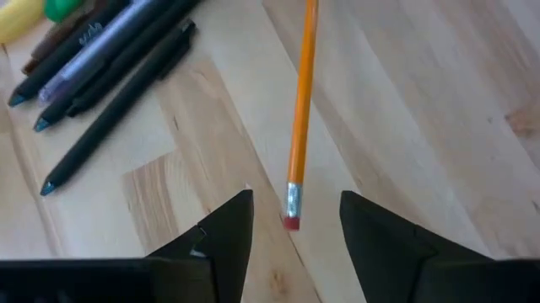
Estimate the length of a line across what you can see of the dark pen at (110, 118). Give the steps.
Physical size ≈ 14.8 cm
Opposite edges: (43, 196), (194, 23)
Apparent size = √((194 − 43)² + (196 − 23)²) = 230 px
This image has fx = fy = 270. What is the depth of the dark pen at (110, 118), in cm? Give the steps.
Distance from the camera = focal length × physical size ÷ apparent size = 270 × 14.8 ÷ 230 = 17.4 cm
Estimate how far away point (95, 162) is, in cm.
17.5
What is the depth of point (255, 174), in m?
0.164
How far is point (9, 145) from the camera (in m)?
0.183
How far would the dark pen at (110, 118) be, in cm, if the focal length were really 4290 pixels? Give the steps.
Distance from the camera = focal length × physical size ÷ apparent size = 4290 × 14.8 ÷ 230 = 276.1 cm
